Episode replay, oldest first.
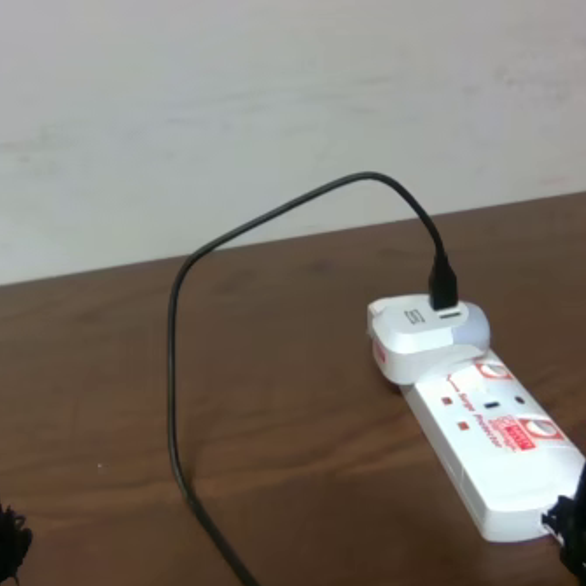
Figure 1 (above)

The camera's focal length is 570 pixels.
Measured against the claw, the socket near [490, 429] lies right.
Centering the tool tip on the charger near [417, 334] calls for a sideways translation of 8.5 centimeters right.
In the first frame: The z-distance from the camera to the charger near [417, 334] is 34.5 centimeters.
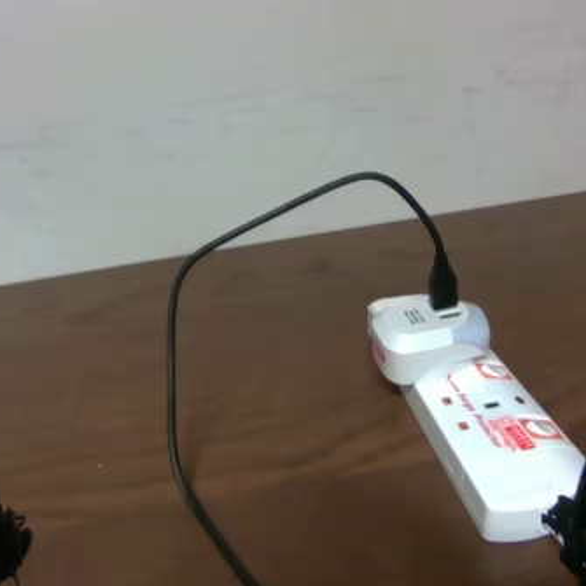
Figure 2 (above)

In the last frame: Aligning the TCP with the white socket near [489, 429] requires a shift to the right.
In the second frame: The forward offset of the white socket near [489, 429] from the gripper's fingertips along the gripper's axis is 18.1 centimeters.
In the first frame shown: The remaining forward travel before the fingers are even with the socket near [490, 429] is 18.0 centimeters.
